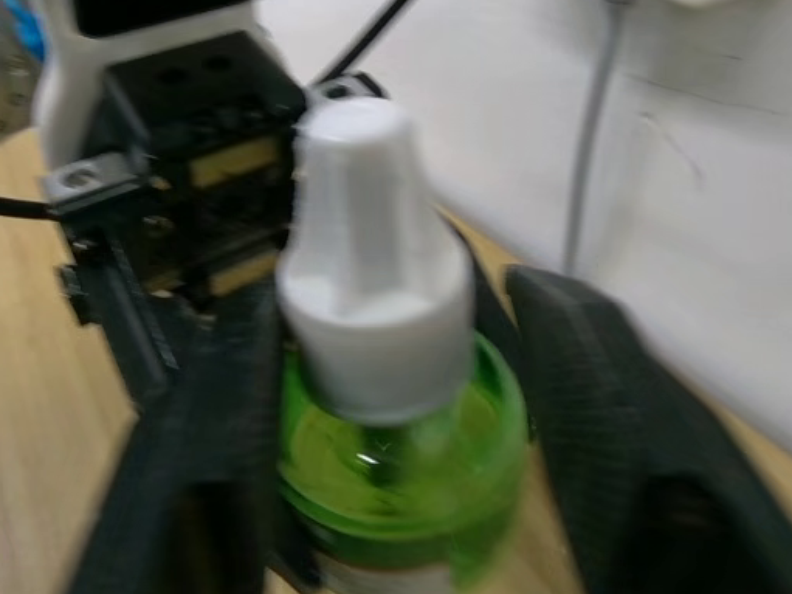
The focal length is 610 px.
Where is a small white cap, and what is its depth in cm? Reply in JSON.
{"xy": [375, 278], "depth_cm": 7.5}
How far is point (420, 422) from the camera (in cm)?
8.6
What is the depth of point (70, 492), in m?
0.27
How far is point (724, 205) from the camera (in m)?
0.22
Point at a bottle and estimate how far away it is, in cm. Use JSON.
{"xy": [403, 461], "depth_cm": 8.7}
